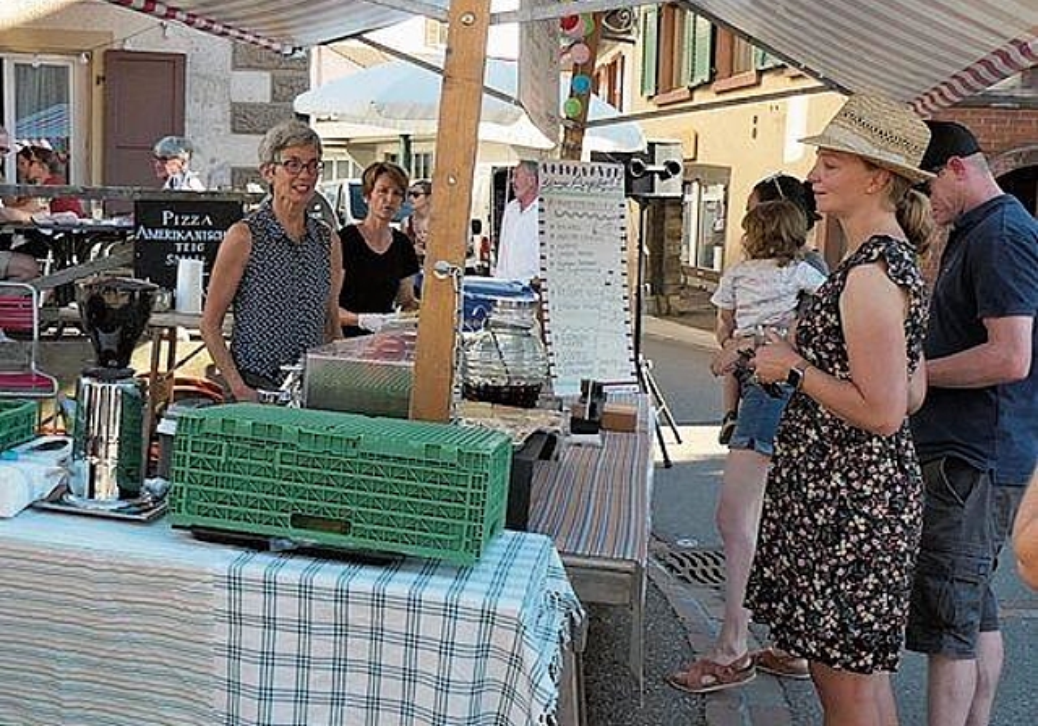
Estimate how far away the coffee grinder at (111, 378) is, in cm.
225.4
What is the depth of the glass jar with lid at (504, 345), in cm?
324.8
